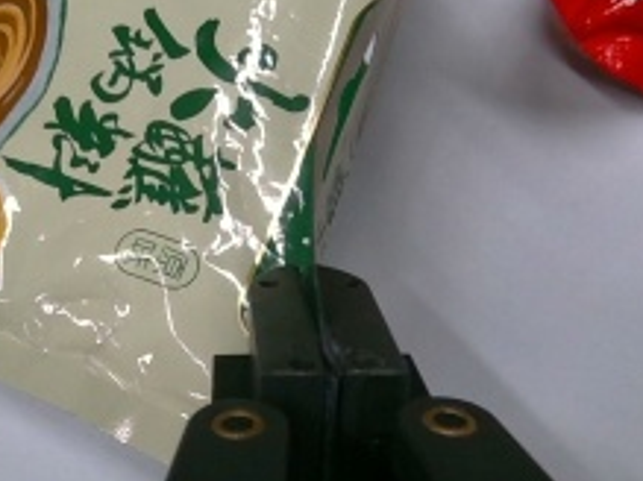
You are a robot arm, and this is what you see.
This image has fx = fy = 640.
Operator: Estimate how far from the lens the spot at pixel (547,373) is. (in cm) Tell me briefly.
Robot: The depth is 11.2 cm.
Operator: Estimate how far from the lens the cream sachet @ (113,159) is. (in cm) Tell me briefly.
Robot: The depth is 12.9 cm.
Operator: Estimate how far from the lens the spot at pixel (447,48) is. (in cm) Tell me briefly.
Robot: The depth is 13.8 cm.
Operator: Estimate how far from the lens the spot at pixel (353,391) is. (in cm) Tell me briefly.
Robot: The depth is 7.6 cm.
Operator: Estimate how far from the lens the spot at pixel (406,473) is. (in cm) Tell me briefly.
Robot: The depth is 6.9 cm.
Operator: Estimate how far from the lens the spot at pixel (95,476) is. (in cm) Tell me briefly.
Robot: The depth is 11.7 cm.
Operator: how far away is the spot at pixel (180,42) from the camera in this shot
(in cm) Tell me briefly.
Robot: Roughly 13.4 cm.
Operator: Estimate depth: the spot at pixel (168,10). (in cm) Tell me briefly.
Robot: 13.9 cm, roughly.
